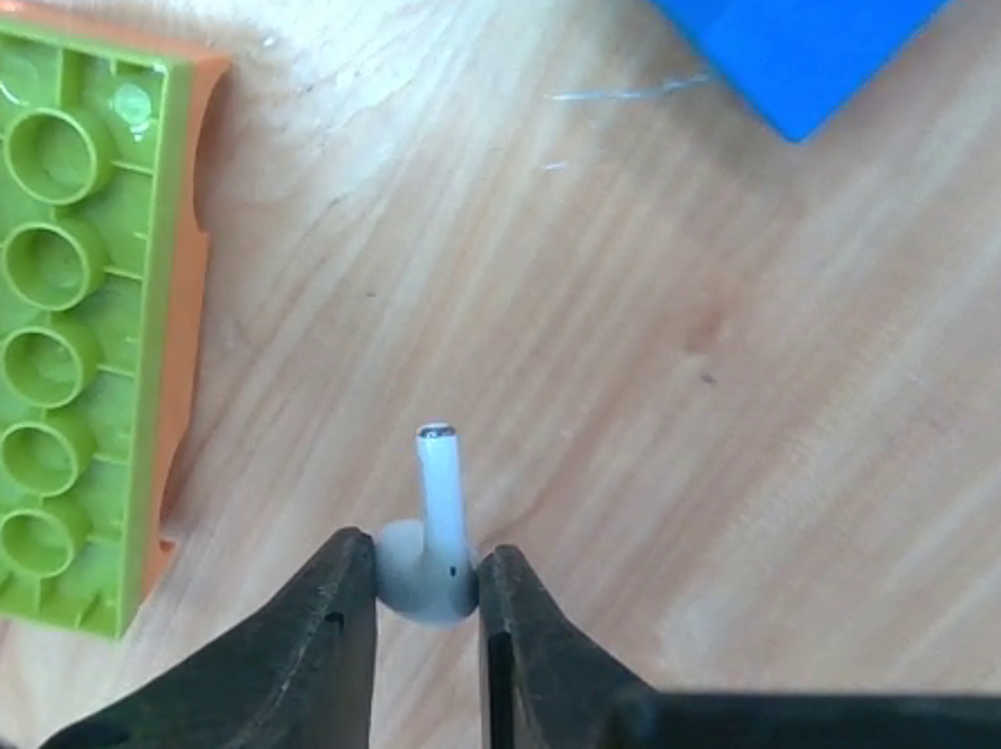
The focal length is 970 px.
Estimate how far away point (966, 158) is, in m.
0.16
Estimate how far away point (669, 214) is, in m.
0.16
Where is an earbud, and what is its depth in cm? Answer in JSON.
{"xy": [424, 563], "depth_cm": 14.3}
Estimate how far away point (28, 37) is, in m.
0.13
